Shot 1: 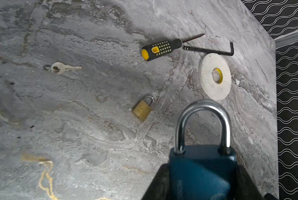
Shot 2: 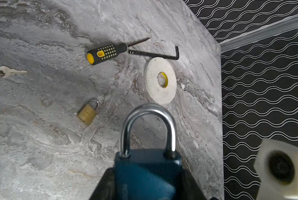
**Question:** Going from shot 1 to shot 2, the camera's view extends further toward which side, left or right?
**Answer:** right

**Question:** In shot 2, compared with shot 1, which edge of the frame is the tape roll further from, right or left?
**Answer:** right

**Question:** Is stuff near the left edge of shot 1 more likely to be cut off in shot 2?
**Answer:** yes

